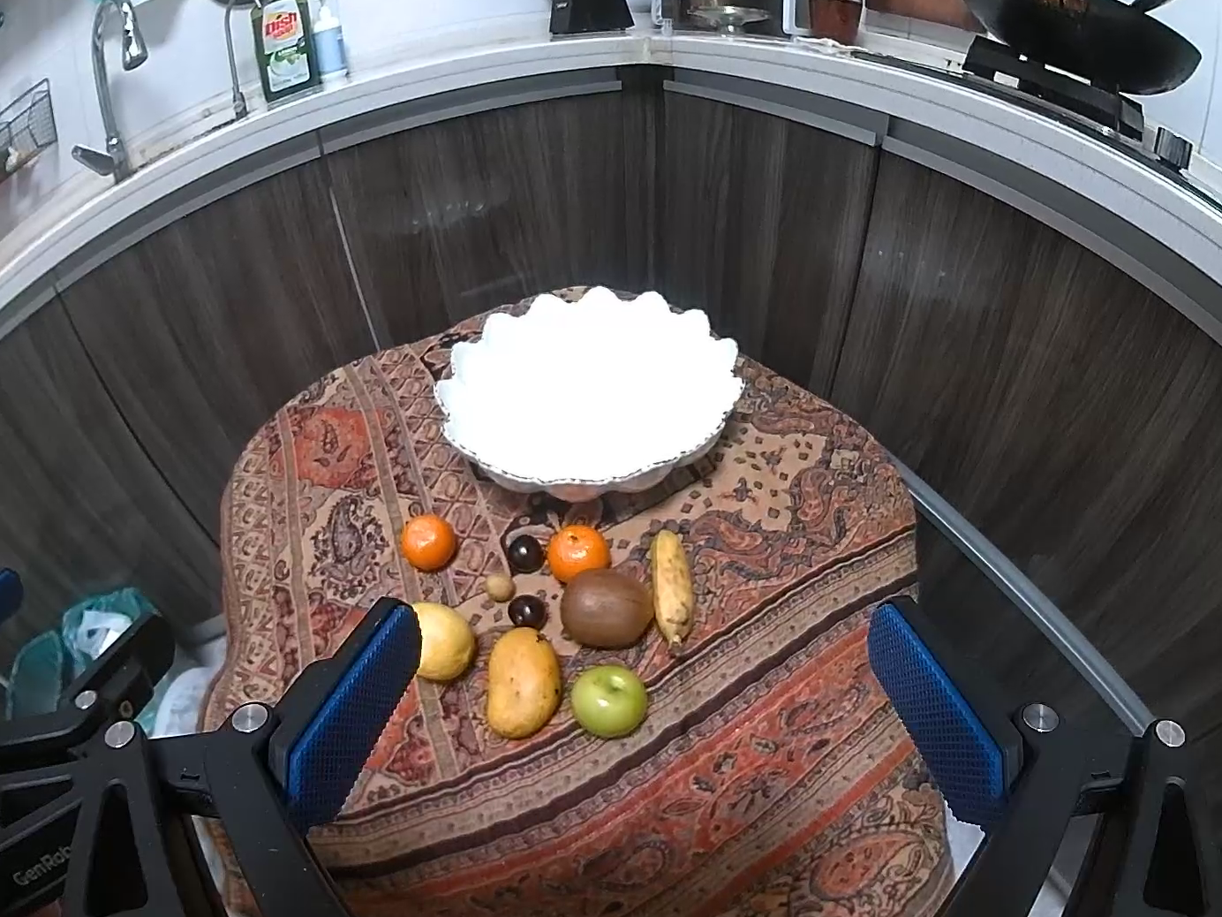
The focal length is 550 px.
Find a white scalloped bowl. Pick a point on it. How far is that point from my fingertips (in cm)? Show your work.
Where the fingertips would meet: pixel (648, 590), depth ≈ 12.9 cm
White scalloped bowl: pixel (588, 397), depth ≈ 55.5 cm
Forward = object depth - fingertip depth = 55.5 - 12.9 = 42.6 cm
Right of the fingertips ≈ -5.8 cm
Down from the fingertips ≈ -8.0 cm
Distance = sqrt(forward^2 + right^2 + down^2) = sqrt(42.6^2 + (-5.8)^2 + (-8.0)^2) = 43.7 cm
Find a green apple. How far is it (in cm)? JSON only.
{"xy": [607, 700], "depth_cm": 30.4}
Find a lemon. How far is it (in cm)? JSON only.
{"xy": [441, 642], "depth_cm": 32.4}
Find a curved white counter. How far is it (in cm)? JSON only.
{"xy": [472, 64], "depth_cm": 49.4}
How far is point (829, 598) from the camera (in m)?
0.391
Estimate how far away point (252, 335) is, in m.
0.554
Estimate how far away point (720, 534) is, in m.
0.439
